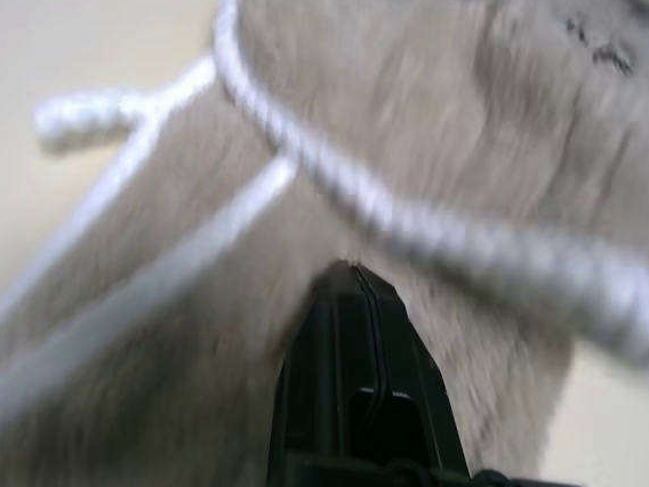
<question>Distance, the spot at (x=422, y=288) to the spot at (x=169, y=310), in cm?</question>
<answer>Approximately 9.4 cm.</answer>
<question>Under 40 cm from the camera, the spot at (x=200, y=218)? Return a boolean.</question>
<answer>true</answer>
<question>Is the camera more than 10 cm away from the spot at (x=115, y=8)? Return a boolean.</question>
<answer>true</answer>
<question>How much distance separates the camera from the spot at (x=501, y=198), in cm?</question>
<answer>Depth: 18.9 cm.</answer>
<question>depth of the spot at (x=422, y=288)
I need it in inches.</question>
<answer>Estimated at 6.9 in.</answer>
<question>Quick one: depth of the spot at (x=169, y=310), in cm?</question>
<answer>That's 16.0 cm.</answer>
